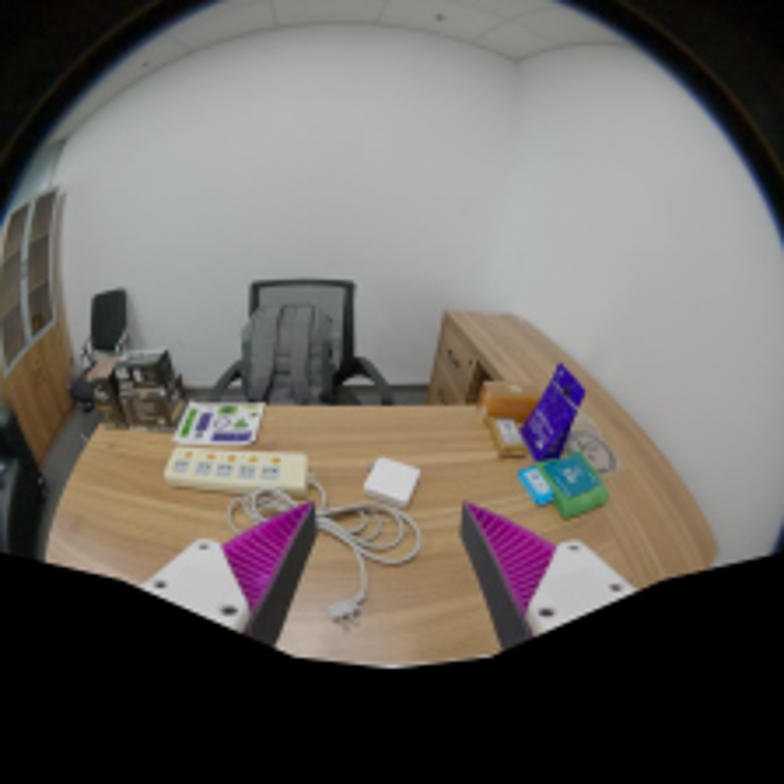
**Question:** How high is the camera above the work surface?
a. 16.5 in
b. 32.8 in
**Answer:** a.

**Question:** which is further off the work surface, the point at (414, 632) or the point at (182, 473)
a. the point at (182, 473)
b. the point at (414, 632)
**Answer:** a.

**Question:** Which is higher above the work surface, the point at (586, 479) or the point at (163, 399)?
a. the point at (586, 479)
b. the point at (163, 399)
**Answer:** b.

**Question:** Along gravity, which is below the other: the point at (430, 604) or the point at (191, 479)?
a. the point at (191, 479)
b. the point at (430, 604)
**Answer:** b.

